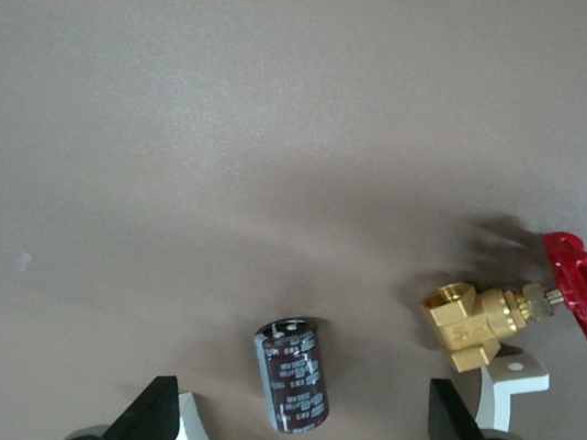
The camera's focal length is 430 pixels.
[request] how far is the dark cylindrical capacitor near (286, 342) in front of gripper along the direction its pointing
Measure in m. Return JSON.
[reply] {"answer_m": 0.026}
